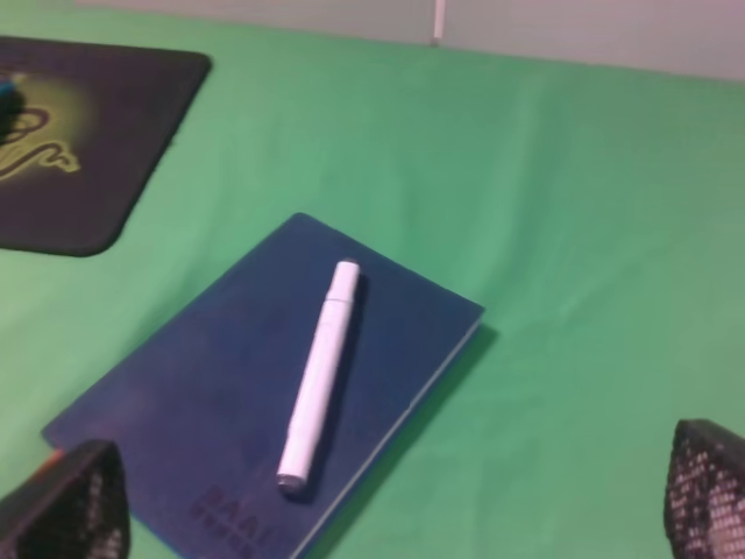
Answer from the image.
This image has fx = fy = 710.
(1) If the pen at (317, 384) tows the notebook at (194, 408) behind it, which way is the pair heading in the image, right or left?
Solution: right
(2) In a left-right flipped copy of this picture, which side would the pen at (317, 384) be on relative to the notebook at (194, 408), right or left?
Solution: left
